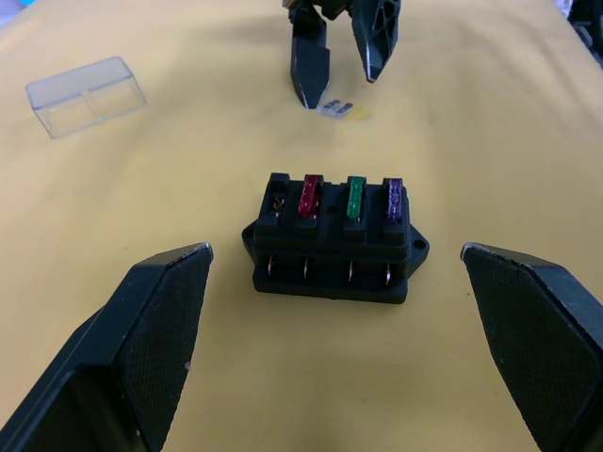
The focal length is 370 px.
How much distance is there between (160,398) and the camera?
0.221 ft

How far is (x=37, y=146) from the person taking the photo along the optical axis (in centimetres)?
22.6

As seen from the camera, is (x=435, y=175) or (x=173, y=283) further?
(x=435, y=175)

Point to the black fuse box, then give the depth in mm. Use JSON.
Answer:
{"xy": [333, 243], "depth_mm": 136}

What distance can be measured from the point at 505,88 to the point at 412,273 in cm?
15.7

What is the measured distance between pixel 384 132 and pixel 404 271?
3.99 inches

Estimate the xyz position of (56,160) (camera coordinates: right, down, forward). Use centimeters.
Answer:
(-14.5, -3.9, 21.7)

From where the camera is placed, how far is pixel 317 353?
0.458 feet

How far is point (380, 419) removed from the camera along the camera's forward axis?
0.393 ft

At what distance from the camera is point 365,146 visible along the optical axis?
0.681ft

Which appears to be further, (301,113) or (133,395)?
(301,113)

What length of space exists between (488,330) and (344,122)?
0.16m

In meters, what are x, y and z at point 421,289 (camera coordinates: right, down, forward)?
(0.050, 0.026, 0.153)

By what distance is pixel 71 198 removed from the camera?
198mm

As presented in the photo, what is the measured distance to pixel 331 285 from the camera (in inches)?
5.72

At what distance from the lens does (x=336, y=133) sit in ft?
0.71

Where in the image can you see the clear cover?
(87,94)

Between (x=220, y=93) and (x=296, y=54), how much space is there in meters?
0.06

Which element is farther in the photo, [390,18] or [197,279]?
[390,18]
